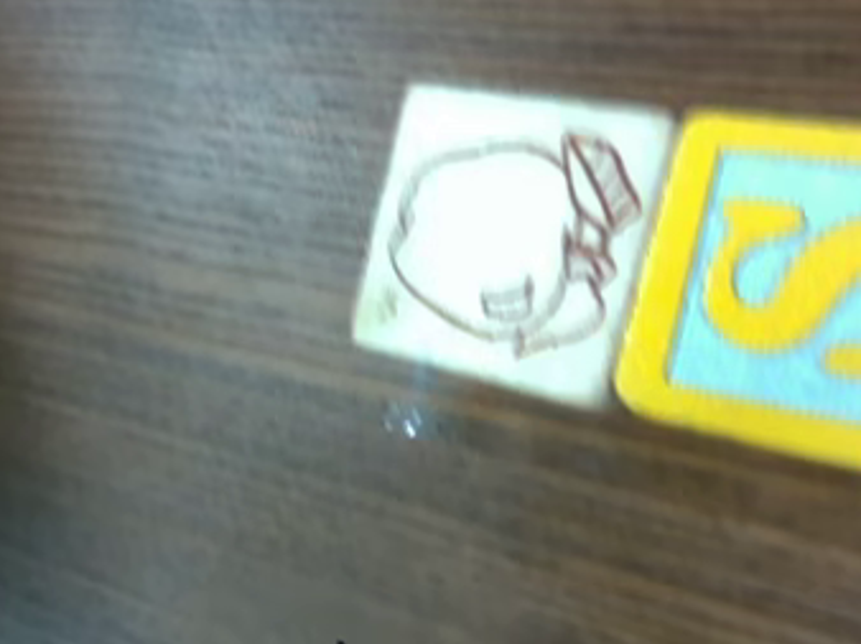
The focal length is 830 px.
Does the red-brown drawing located at (518, 210) have a width larger than 1cm?
Options: No | Yes
Yes
How far is the red-brown drawing located at (518, 210) from where the picture was taken?
Options: 8.8cm | 12.7cm
8.8cm
